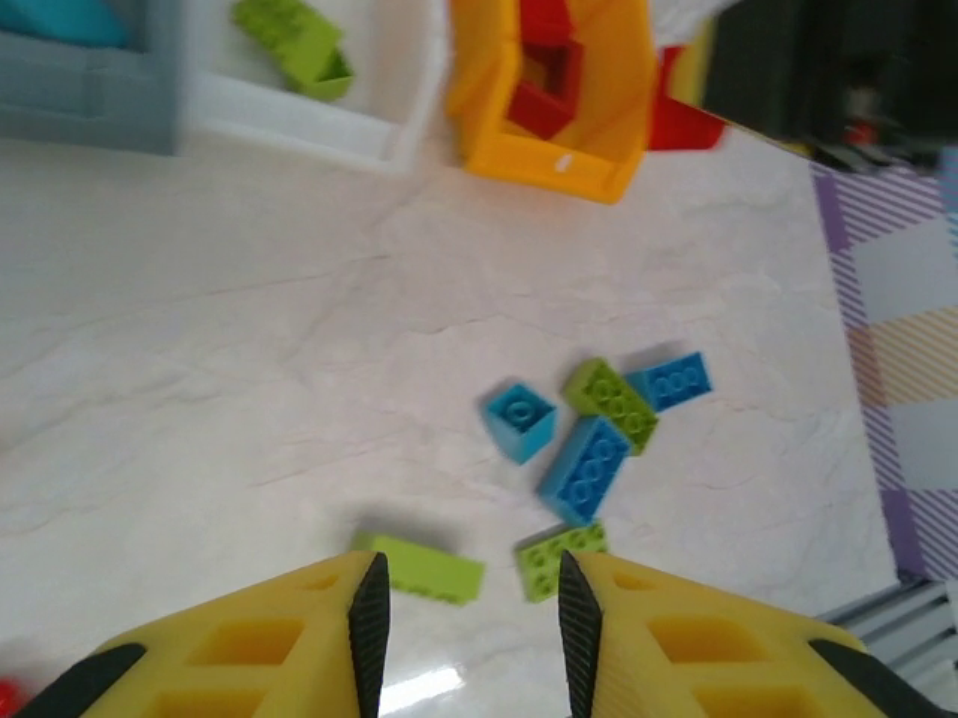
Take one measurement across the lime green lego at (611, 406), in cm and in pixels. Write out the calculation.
Actual size ~ 6.9 cm
Edge pixels: (576, 371), (647, 442)
Apparent size = sqrt((647 - 576)**2 + (442 - 371)**2) = 100 px
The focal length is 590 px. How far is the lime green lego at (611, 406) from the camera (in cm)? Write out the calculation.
Depth = focal length * actual size / apparent size = 590 * 6.9 / 100 = 40.7 cm
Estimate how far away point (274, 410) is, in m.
0.299
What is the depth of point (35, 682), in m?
0.234
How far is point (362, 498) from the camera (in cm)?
31.2
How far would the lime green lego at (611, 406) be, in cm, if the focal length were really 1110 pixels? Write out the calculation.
Depth = focal length * actual size / apparent size = 1110 * 6.9 / 100 = 76.6 cm
